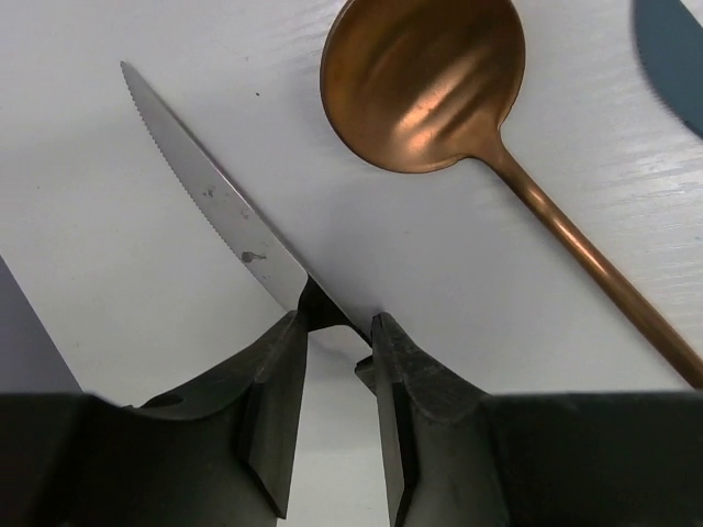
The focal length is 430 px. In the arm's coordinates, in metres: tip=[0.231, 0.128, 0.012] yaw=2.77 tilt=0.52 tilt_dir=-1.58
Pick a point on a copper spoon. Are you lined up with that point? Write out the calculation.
Copper spoon: at (421, 79)
Where the gripper would land: (338, 315)
Error right in the image ≈ 0.027 m
Error up in the image ≈ 0.075 m
Image right, in the arm's axes = (cos(yaw), sin(yaw)) = (cos(2.77), sin(2.77)) = (-0.932, 0.363)
Image up, in the arm's axes = (-sin(yaw), cos(yaw)) = (-0.363, -0.932)
Move = error right × image right + error up × image up = 0.027 × (-0.932, 0.363) + 0.075 × (-0.363, -0.932) = (-0.052, -0.060) m
Target = tip + move = (0.231, 0.128) + (-0.052, -0.060) = (0.179, 0.068) m
Length of the move = √((-0.052)² + (-0.060)²) = 0.079 m
Lined up (within 0.02 m)? 0.079 ≥ 0.02, so no
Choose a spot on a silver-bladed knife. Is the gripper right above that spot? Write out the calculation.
Silver-bladed knife: at (243, 227)
Where the gripper would land: (338, 315)
Error right in the image ≈ -0.031 m
Error up in the image ≈ 0.031 m
Image right, in the arm's axes = (cos(yaw), sin(yaw)) = (cos(2.77), sin(2.77)) = (-0.932, 0.363)
Image up, in the arm's axes = (-sin(yaw), cos(yaw)) = (-0.363, -0.932)
Move = error right × image right + error up × image up = -0.031 × (-0.932, 0.363) + 0.031 × (-0.363, -0.932) = (0.018, -0.040) m
Target = tip + move = (0.231, 0.128) + (0.018, -0.040) = (0.249, 0.088) m
Length of the move = √(0.018² + (-0.040)²) = 0.044 m
Lined up (within 0.02 m)? 0.044 ≥ 0.02, so no
